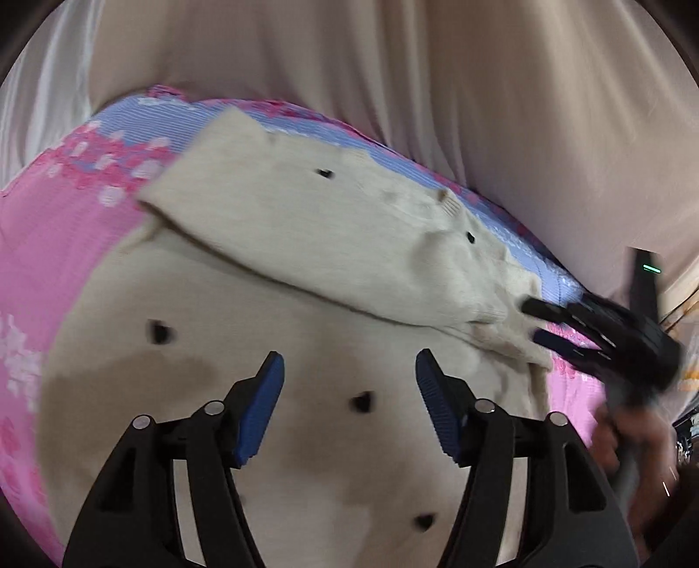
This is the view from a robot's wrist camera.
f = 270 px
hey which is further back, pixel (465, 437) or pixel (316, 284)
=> pixel (316, 284)
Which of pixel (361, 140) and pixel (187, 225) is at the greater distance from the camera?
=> pixel (361, 140)
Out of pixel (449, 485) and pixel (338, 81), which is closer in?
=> pixel (449, 485)
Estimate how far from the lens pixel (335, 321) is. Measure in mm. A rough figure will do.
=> 227
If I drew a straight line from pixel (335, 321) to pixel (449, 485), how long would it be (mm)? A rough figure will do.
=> 189
